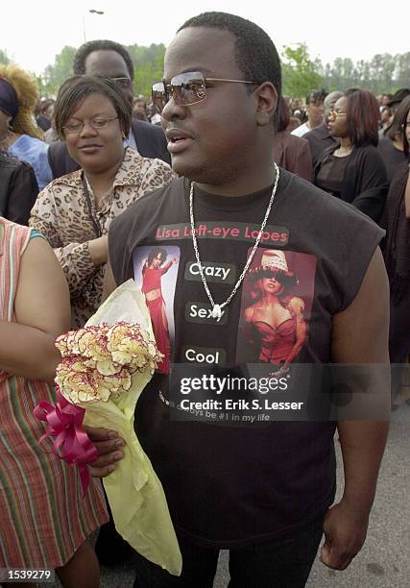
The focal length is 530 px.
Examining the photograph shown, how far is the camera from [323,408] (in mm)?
1394

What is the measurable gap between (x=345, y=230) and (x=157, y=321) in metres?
0.51

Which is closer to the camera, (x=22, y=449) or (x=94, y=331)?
(x=94, y=331)

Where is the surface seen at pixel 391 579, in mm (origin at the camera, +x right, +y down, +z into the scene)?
(832, 1276, 2363)

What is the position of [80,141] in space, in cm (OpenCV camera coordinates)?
(-51, -63, 218)

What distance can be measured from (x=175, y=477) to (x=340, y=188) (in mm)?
3359

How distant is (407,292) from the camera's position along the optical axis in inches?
136

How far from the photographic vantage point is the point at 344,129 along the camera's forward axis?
4348 mm

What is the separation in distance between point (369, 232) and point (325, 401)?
1.50 ft

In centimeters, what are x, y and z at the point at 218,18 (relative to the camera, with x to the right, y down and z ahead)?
(3, -64, 124)

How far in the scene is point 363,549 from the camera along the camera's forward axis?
8.37ft

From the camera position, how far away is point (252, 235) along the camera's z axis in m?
1.29

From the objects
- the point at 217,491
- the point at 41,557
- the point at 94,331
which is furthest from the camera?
the point at 41,557

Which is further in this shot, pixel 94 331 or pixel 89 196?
pixel 89 196

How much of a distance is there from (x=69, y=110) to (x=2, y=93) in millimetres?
852

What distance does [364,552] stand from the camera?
2.53 metres

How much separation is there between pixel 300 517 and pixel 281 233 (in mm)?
765

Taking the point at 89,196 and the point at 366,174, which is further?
the point at 366,174

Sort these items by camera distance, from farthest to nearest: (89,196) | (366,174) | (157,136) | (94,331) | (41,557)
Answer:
(366,174) → (157,136) → (89,196) → (41,557) → (94,331)

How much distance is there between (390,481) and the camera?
10.1ft

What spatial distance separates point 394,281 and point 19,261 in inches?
104

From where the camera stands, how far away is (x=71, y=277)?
202cm

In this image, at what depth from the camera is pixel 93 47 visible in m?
3.25
